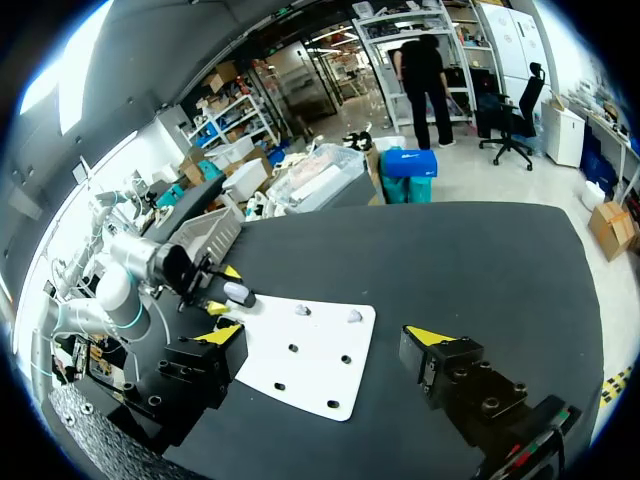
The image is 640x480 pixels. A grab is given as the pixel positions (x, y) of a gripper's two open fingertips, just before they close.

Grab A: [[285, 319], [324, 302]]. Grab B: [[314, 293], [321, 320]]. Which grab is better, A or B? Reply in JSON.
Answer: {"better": "A", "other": "misses"}

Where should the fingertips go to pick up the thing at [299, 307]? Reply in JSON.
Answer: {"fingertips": [[301, 299], [307, 326]]}

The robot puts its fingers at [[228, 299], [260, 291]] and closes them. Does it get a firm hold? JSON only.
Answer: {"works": true}

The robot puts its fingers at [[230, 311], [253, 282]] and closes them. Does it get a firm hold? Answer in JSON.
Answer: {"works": true}

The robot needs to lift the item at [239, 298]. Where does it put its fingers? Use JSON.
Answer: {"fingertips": [[236, 308], [247, 285]]}

